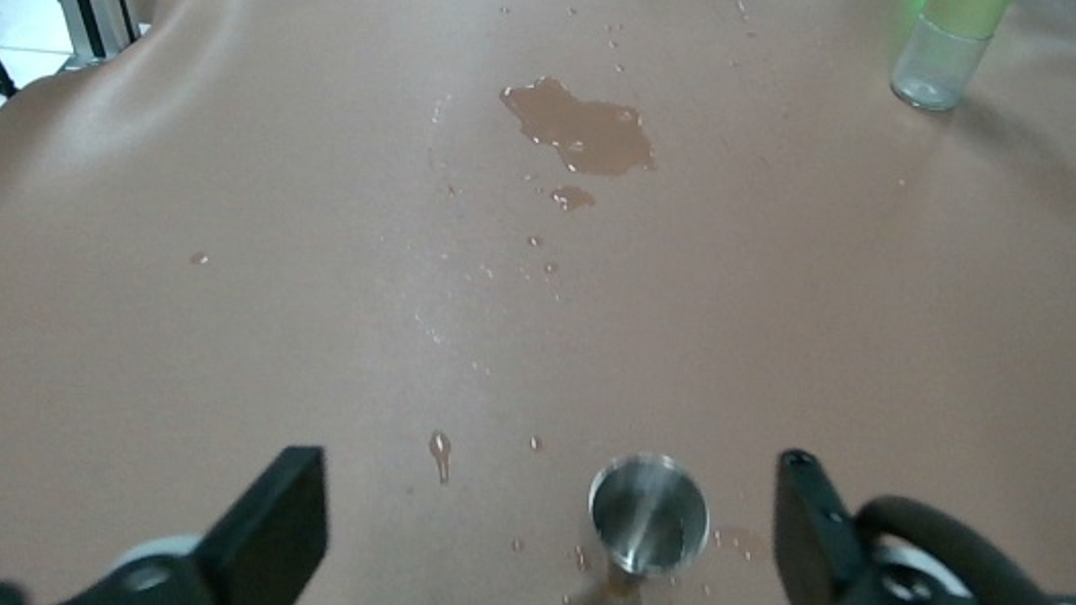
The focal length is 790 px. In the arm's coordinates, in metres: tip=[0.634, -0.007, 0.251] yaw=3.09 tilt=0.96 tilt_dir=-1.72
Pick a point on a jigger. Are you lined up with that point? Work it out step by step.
Jigger: at (647, 504)
Going straight down, the gripper lands: below the image
Offset right in the image: about 0.047 m
Offset up in the image: about 0.078 m
Image right, in the arm's axes = (cos(yaw), sin(yaw)) = (cos(3.09), sin(3.09)) = (-0.999, 0.052)
Image up, in the arm's axes = (-sin(yaw), cos(yaw)) = (-0.052, -0.999)
Move = offset right * image right + offset up * image up = 0.047 * (-0.999, 0.052) + 0.078 * (-0.052, -0.999) = (-0.051, -0.075) m
Goal = tip + move = (0.634, -0.007) + (-0.051, -0.075) = (0.583, -0.082) m
Length of the move = sqrt((-0.051)^2 + (-0.075)^2) = 0.091 m
Lined up (within 0.02 m)? 0.091 >= 0.02, so no
